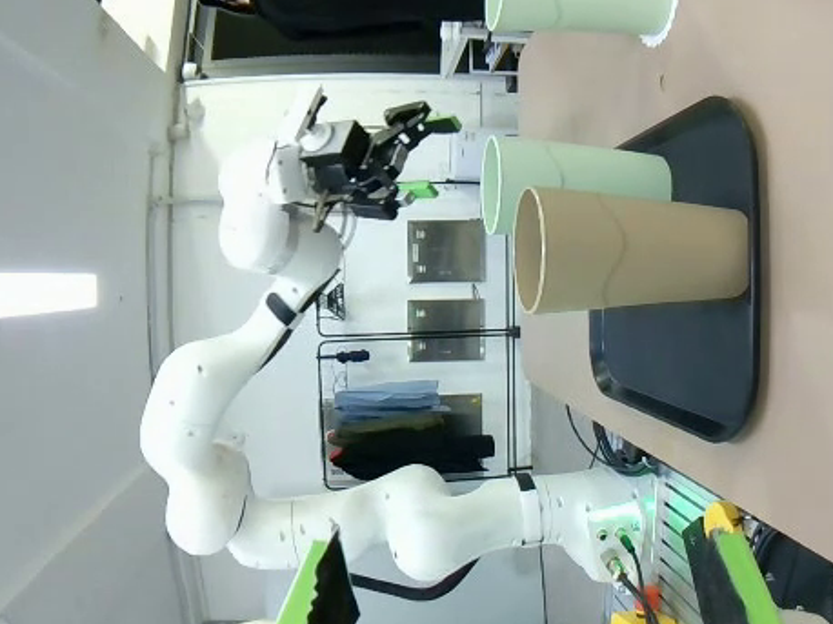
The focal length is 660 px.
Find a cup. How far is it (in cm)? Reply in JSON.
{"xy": [592, 250], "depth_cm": 40.2}
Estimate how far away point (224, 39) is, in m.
4.289
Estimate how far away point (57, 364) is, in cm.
251.0
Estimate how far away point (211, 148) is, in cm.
421.4
